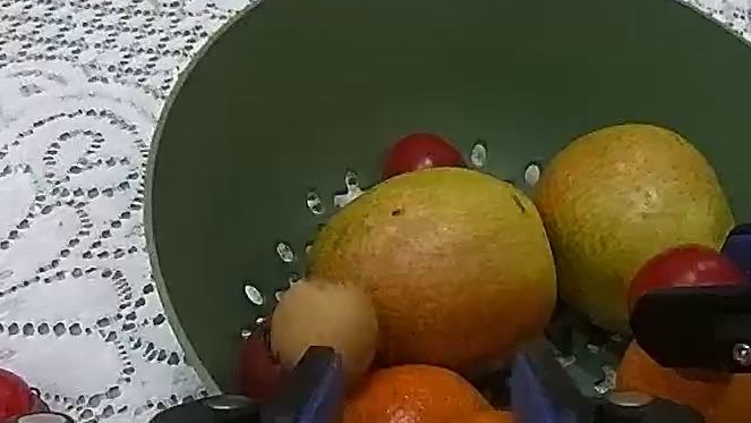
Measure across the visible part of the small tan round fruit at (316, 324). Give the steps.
Actual span ≈ 2.6 cm
Edges: (272, 314), (378, 339)
Span in the image = sqrt((378 - 272)^2 + (339 - 314)^2) = 109 px
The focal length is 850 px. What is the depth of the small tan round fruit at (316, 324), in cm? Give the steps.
Depth = focal length * actual span / span in the image = 850 * 2.6 / 109 = 20.3 cm
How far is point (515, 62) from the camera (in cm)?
28.7
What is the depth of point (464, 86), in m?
0.290
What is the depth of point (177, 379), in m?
0.233
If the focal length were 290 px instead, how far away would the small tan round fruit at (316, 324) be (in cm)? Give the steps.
Depth = focal length * actual span / span in the image = 290 * 2.6 / 109 = 6.9 cm
